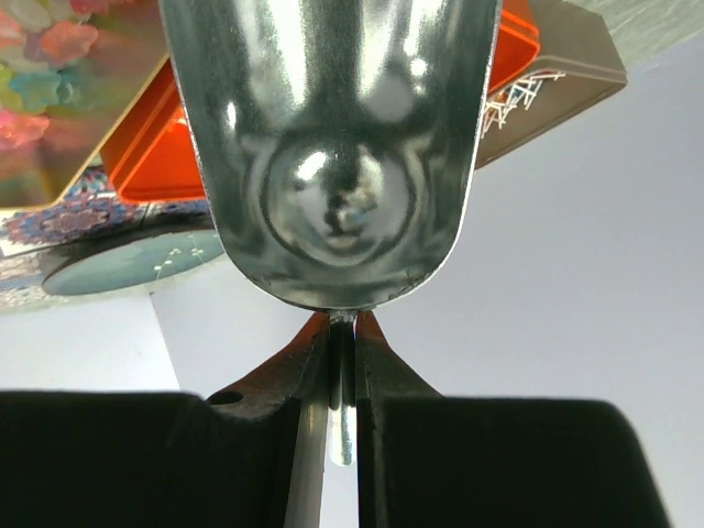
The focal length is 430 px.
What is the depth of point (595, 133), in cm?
55.6
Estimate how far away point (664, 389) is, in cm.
53.6
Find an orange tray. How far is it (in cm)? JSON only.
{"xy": [155, 162], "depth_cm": 25.3}
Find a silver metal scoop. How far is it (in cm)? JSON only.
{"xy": [333, 110], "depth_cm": 9.4}
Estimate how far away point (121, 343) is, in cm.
79.8
